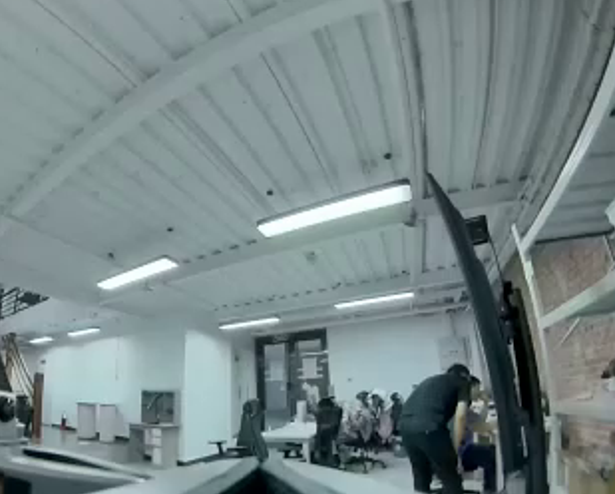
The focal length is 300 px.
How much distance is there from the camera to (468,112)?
207.4 cm

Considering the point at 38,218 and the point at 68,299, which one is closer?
the point at 38,218

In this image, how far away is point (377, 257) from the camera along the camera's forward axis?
4091 millimetres

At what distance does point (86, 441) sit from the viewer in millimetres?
3616

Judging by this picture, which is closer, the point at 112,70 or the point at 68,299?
the point at 112,70

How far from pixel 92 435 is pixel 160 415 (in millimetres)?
1533

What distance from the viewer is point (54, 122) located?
1.59 metres

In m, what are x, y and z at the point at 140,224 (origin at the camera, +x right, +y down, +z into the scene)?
(-1.627, -0.282, 2.739)

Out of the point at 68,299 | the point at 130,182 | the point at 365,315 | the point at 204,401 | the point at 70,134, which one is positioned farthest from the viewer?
the point at 365,315

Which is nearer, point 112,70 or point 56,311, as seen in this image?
point 112,70

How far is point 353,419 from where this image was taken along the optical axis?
3.83 meters

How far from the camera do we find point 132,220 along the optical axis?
2662 mm

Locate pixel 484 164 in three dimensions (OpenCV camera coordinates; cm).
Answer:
(154.9, -76.8, 256.3)

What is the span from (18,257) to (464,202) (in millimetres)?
4947

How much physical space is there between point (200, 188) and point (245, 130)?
2.281 ft

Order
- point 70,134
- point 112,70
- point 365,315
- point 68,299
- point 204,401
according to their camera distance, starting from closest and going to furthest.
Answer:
1. point 112,70
2. point 70,134
3. point 68,299
4. point 204,401
5. point 365,315

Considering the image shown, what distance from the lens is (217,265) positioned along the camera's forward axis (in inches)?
132.50

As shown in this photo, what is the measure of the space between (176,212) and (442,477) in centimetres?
314.9

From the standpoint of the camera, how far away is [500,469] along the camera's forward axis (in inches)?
74.46

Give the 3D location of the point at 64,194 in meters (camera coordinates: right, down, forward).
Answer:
(-2.046, -0.561, 2.155)

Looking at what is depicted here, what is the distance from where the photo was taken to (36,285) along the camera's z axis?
301.8 cm

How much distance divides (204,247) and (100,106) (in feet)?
6.35

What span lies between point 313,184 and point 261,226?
62.5cm
